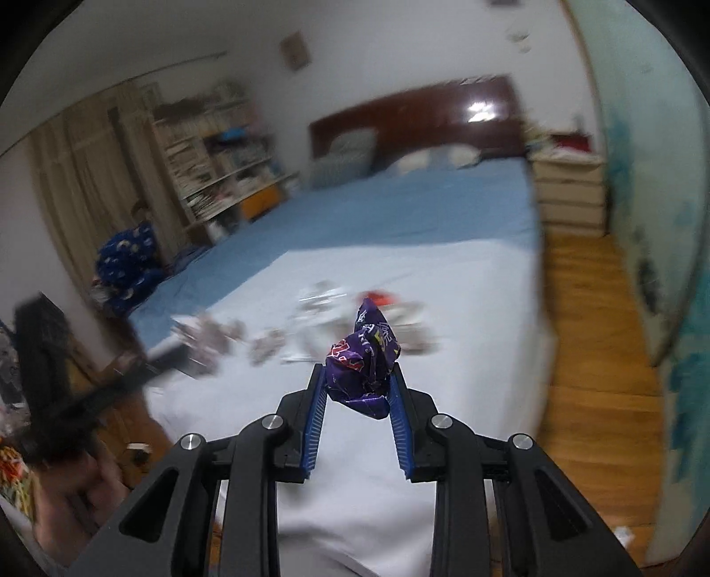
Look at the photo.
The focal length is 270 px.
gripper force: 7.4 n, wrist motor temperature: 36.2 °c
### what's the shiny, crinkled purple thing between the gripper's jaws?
it looks like a crumpled purple wrapper.

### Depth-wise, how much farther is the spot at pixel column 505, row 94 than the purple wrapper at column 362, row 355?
Around 1.1 meters.

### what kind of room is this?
it looks like a bedroom with a wooden floor.

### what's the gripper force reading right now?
the gripper force is 7.4 n.

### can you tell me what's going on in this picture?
a black gripper is holding up a crumpled purple wrapper in front of a bed with a white sheet and a blue cover, with some more crumpled items lying on the sheet and shelves in the background.

